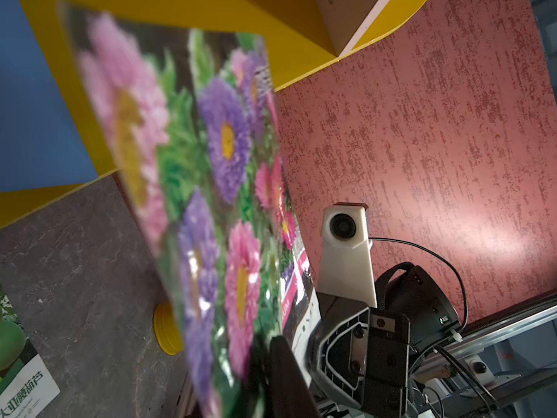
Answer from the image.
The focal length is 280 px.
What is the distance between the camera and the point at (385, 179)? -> ~66.2 centimeters.
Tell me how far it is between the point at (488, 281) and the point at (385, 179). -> ~35.9 centimeters.
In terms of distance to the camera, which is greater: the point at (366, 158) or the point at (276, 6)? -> The point at (366, 158).
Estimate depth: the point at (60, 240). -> ~36.0 centimeters.
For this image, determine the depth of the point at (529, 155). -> ~68.0 centimeters.
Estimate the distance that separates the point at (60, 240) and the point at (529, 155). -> ~93.5 centimeters.
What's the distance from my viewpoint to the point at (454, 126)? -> ~65.0 centimeters.
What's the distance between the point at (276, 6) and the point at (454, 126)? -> ~56.2 centimeters.
